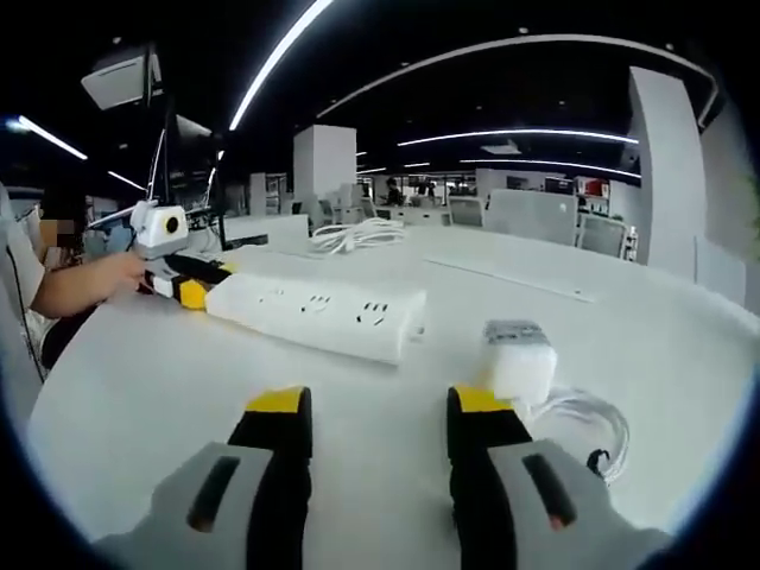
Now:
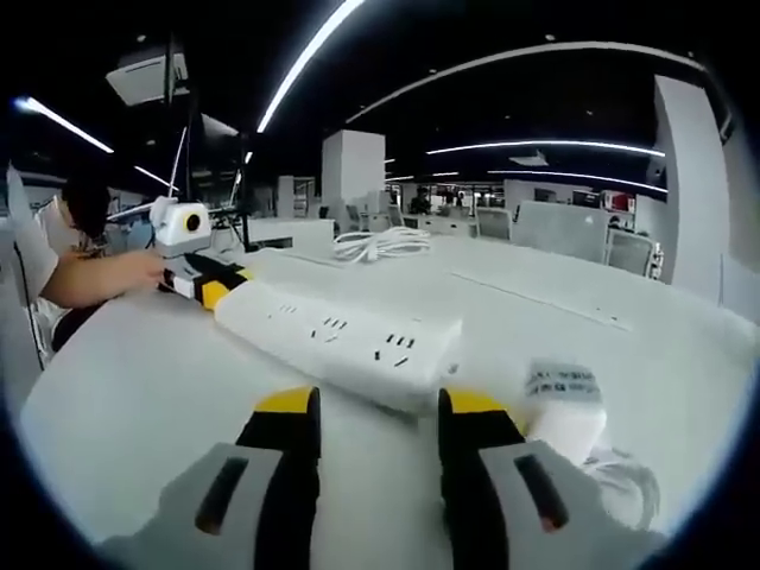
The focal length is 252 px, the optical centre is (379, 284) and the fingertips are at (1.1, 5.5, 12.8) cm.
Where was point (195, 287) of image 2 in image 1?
[173, 287]
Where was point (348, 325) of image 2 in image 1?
[332, 299]
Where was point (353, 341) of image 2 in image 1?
[337, 311]
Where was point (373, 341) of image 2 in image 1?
[354, 309]
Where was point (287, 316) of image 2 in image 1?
[278, 298]
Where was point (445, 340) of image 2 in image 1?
[413, 304]
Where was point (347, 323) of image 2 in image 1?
[331, 297]
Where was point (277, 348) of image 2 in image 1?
[269, 325]
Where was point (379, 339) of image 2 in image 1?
[358, 307]
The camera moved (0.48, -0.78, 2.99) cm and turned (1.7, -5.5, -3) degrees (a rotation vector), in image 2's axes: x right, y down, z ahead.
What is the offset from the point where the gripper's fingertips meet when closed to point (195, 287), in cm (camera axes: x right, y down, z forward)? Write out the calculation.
Match in image 1: (173, 287)
Lens distortion: too large to triangulate
Depth by eye ≈ 22.5 cm
Right of the camera ≈ -20.4 cm
Down from the camera ≈ 0.4 cm
From the fingertips = (right, down, depth) - fingertips = (-20.4, 0.4, 22.5) - (1.1, 5.5, 12.8) = (-21.5, -5.1, 9.7) cm
Would closing now pinch that exact spot? no
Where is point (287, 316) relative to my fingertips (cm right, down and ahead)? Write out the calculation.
Match in image 1: (278, 298)
Lens distortion: too large to triangulate
Depth by eye ≈ 17.4 cm
Right of the camera ≈ -6.6 cm
Down from the camera ≈ 2.4 cm
From the fingertips = (right, down, depth) - fingertips = (-6.6, 2.4, 17.4) - (1.1, 5.5, 12.8) = (-7.7, -3.1, 4.6) cm
Would closing now pinch that exact spot? no
